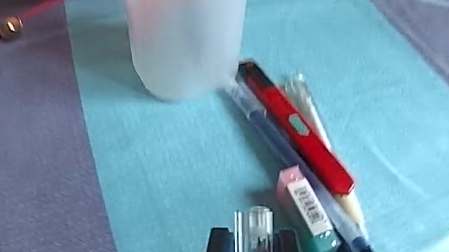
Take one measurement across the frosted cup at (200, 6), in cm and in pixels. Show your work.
Physical span: about 6.6 cm
Edges: (127, 12), (245, 3)
Span in pixels = sqrt((245 - 127)^2 + (12 - 3)^2) = 118 px
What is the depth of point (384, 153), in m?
0.261
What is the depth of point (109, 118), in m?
0.255
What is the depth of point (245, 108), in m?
0.266
